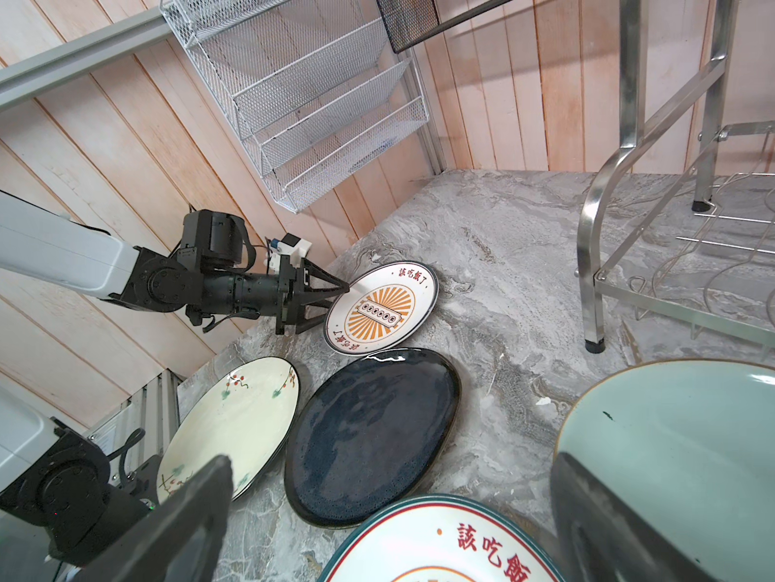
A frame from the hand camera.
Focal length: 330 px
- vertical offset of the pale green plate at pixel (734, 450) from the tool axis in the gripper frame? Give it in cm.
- Down 9.8 cm
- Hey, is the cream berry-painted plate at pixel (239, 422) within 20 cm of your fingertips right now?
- No
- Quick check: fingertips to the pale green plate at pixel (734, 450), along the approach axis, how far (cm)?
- 8.7 cm
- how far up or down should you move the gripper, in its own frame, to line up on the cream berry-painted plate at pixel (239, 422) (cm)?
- Down 25.7 cm
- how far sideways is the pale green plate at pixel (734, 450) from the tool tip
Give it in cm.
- Right 22.4 cm
